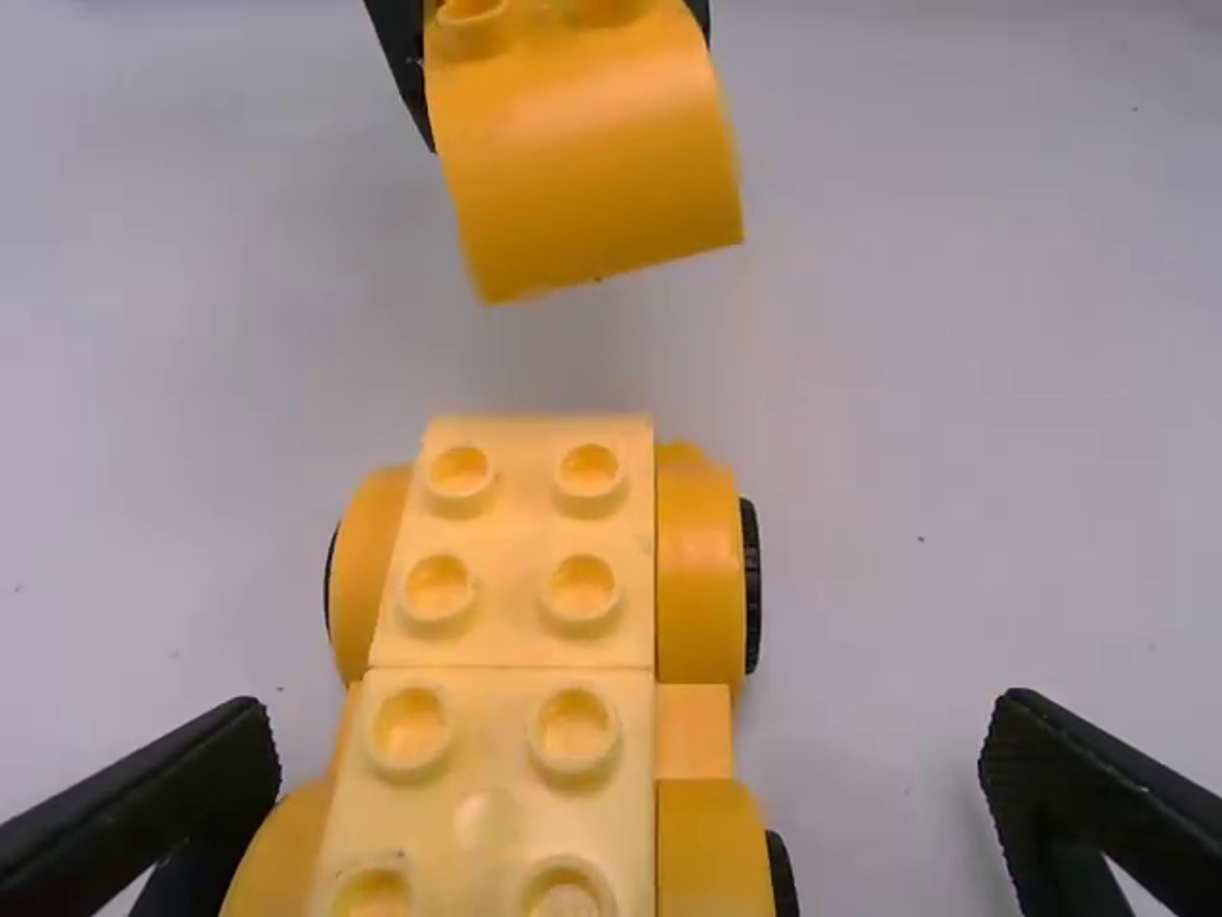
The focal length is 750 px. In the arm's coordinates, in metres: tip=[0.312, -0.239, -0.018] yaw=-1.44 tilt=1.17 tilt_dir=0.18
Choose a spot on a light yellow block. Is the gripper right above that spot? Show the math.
Light yellow block: at (524, 553)
Going straight down, the gripper lands at: (631, 736)
Offset right in the picture ≈ -0.011 m
Offset up in the picture ≈ 0.016 m
Picture right, in the arm's axes = (cos(yaw), sin(yaw)) = (cos(-1.44), sin(-1.44)) = (0.130, -0.991)
Picture up, in the arm's axes = (-sin(yaw), cos(yaw)) = (0.991, 0.130)
Move = offset right × picture right + offset up × picture up = -0.011 × (0.130, -0.991) + 0.016 × (0.991, 0.130) = (0.014, 0.013) m
Target = tip + move = (0.312, -0.239) + (0.014, 0.013) = (0.326, -0.226) m
Length of the move = √(0.014² + 0.013²) = 0.019 m
Lined up (within 0.02 m)? 0.019 < 0.02, so yes
